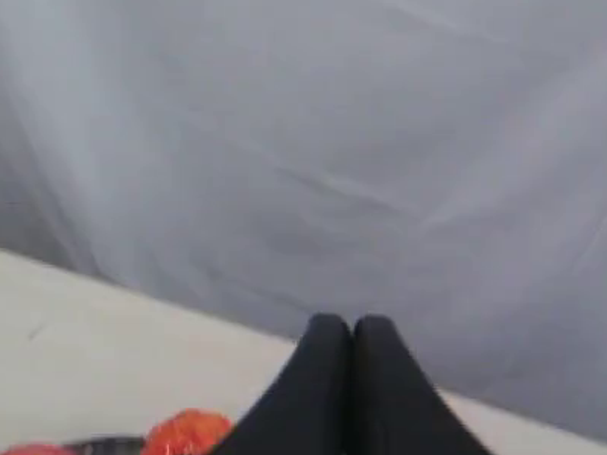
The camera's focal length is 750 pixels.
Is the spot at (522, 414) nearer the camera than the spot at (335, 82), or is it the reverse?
spot at (335, 82)

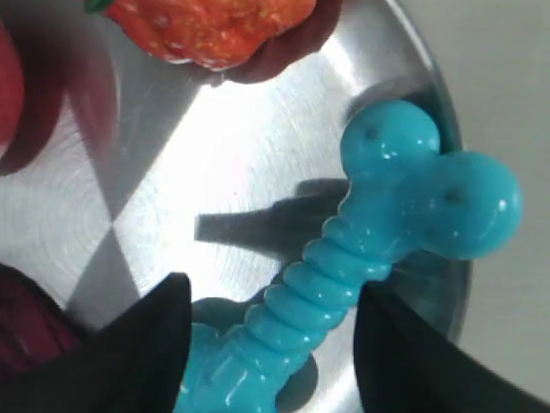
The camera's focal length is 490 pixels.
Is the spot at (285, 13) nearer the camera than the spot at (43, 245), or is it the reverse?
spot at (285, 13)

